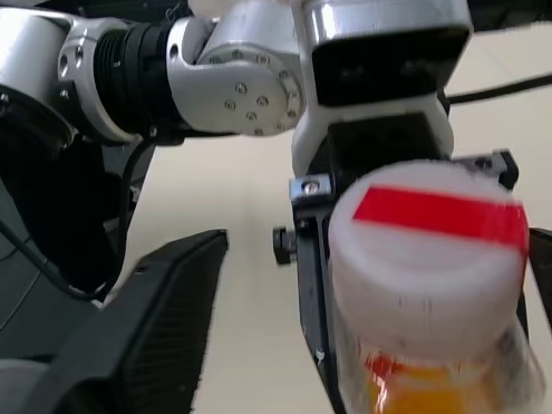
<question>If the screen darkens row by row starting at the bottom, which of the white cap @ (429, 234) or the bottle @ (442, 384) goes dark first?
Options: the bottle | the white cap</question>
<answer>the bottle</answer>
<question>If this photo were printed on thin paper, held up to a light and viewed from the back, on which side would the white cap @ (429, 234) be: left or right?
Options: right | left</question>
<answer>left</answer>
